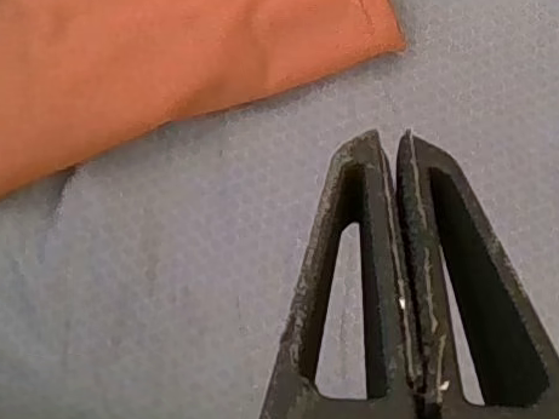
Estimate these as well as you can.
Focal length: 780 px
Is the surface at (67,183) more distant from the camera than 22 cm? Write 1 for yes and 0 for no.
1
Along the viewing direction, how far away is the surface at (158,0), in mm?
399 mm.
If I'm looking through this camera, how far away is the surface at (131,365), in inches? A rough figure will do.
14 in.
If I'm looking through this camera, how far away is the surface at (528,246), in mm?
342 mm.
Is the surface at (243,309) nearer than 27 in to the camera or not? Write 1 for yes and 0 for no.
1
